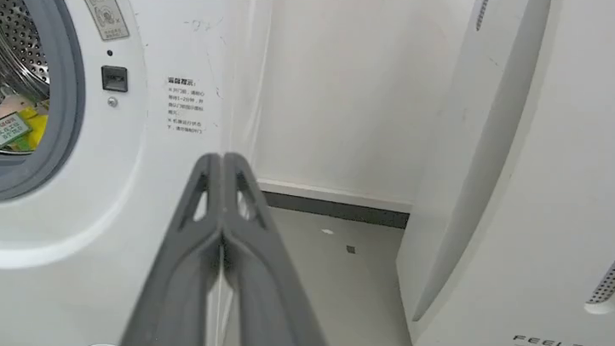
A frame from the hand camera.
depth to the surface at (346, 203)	39.6 in
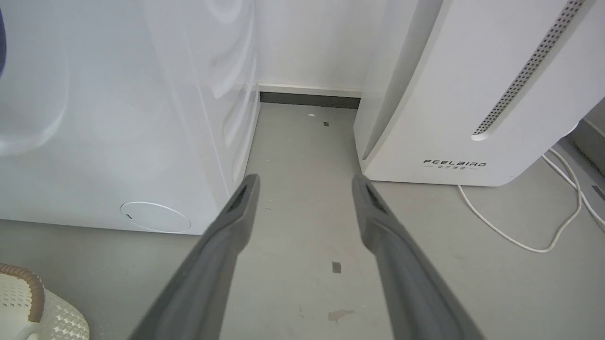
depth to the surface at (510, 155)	19.6 in
